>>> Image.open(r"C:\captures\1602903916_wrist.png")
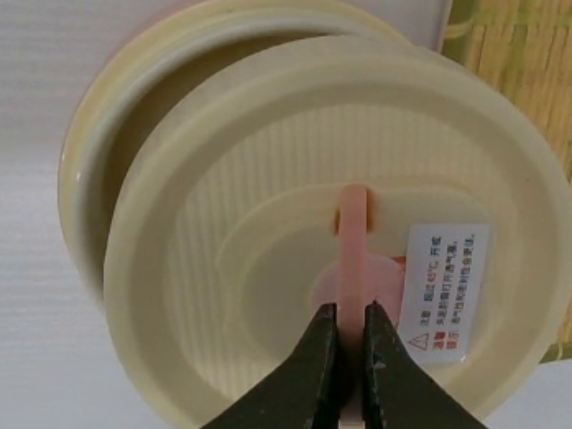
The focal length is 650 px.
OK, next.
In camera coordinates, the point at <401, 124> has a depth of 13.8 cm.
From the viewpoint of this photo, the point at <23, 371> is 24.4 cm away.
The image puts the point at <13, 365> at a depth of 24.3 cm.
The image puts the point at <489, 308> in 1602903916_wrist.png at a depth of 15.8 cm.
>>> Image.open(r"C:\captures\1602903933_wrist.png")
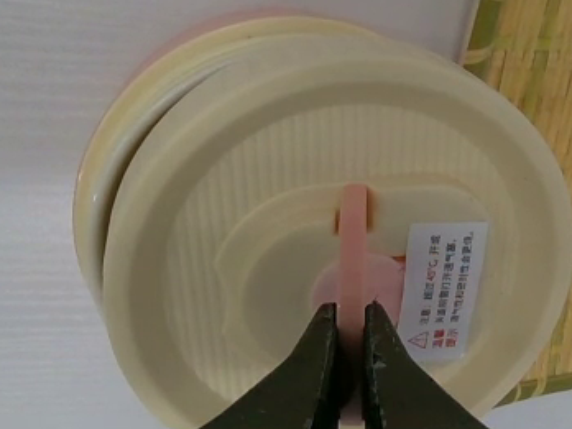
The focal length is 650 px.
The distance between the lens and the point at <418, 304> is 15.3 cm.
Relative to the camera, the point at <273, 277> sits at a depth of 15.0 cm.
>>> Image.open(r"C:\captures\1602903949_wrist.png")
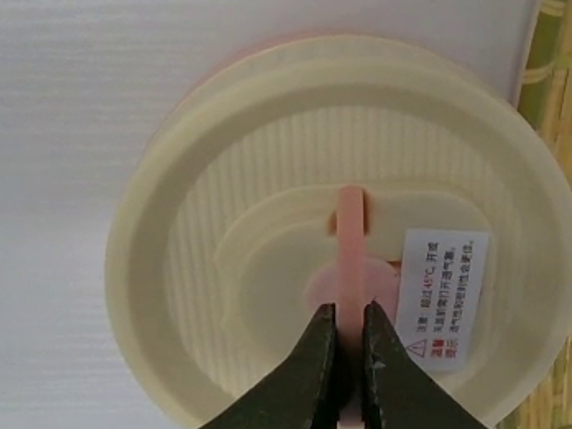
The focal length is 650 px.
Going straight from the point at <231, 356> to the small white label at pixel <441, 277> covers 5.7 cm.
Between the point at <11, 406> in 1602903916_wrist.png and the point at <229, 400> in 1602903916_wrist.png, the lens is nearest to the point at <229, 400> in 1602903916_wrist.png.
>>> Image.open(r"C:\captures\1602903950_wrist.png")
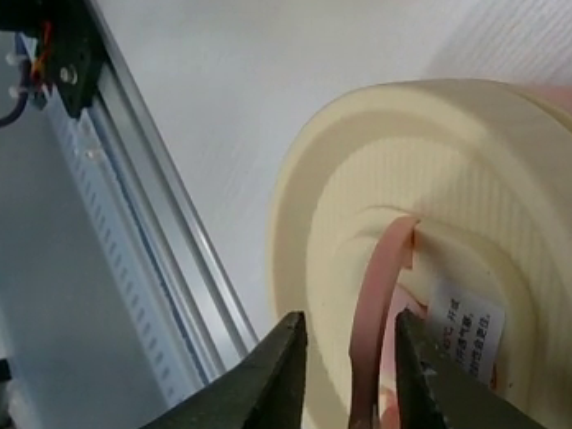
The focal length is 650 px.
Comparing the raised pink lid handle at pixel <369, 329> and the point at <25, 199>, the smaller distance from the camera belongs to the raised pink lid handle at pixel <369, 329>.
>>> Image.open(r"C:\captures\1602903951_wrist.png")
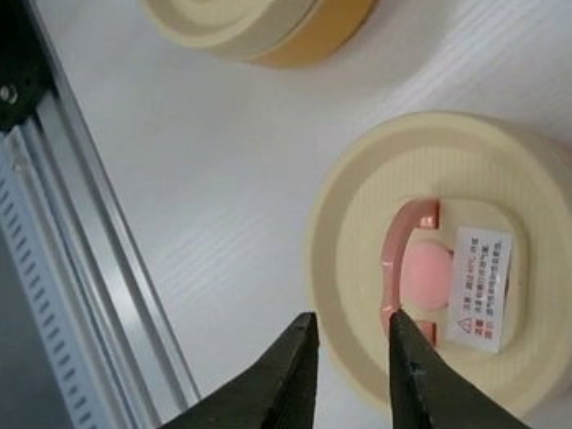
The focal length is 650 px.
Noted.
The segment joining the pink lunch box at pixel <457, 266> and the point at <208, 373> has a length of 22.2 cm.
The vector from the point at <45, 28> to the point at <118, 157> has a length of 13.0 cm.
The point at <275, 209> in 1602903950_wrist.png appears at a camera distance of 18.9 cm.
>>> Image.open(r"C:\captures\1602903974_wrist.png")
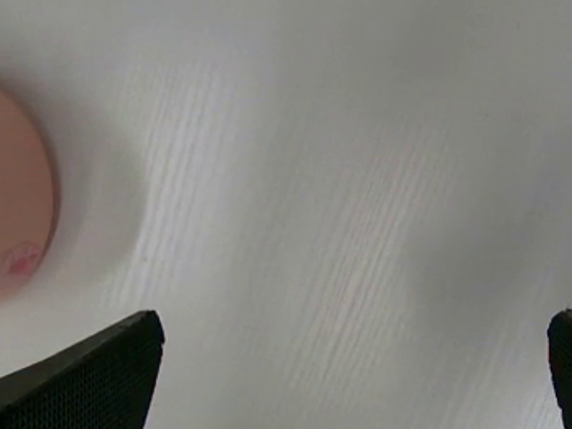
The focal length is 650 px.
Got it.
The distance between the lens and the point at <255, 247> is 27.7 cm.
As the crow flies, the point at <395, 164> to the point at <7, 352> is 21.4 cm.
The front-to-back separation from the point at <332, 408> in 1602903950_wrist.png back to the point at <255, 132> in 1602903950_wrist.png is 12.6 cm.
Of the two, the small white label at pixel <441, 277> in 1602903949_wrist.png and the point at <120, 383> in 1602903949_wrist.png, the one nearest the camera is the small white label at pixel <441, 277> in 1602903949_wrist.png.
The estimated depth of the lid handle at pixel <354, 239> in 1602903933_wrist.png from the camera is 14.1 cm.
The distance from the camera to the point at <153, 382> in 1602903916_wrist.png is 15.8 cm.
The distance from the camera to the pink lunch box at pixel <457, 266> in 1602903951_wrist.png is 21.3 cm.
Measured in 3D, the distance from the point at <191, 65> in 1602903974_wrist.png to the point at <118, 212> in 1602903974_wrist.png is 7.4 cm.
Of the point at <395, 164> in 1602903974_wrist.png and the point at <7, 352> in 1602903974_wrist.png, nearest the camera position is the point at <395, 164> in 1602903974_wrist.png.
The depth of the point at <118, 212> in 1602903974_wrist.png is 30.2 cm.
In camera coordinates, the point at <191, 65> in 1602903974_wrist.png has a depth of 28.4 cm.
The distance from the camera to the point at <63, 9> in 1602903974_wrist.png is 30.8 cm.
